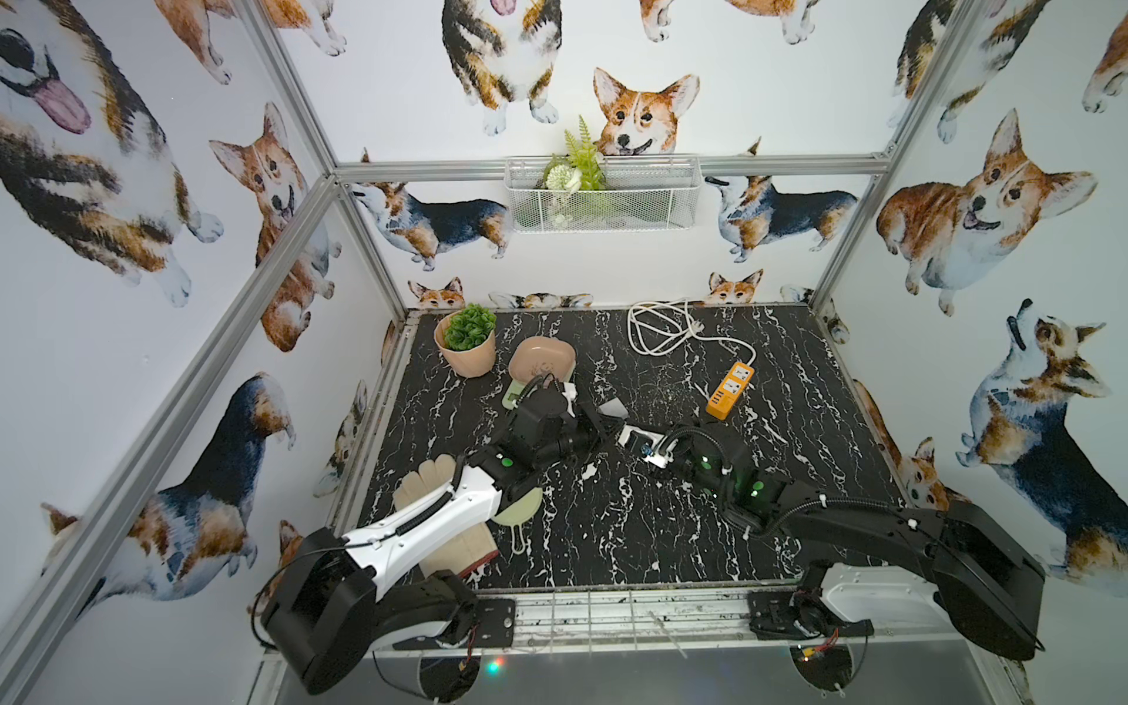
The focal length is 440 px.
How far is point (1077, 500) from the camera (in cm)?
61.9
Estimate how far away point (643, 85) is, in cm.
84.7
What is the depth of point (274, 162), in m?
0.782
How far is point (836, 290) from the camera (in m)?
1.206
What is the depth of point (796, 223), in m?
1.085
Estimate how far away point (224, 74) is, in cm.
68.0
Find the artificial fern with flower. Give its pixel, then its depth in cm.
(576, 174), 83.2 cm
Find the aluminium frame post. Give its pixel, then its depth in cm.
(956, 16), 75.9 cm
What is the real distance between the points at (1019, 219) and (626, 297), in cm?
81.2
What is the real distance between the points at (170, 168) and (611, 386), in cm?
85.0
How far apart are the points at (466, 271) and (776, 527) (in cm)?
94.2
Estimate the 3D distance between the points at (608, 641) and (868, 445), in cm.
68.5
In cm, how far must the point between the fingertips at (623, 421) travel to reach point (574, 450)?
12.9
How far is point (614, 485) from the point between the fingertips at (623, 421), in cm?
20.6
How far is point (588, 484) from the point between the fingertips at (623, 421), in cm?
21.7
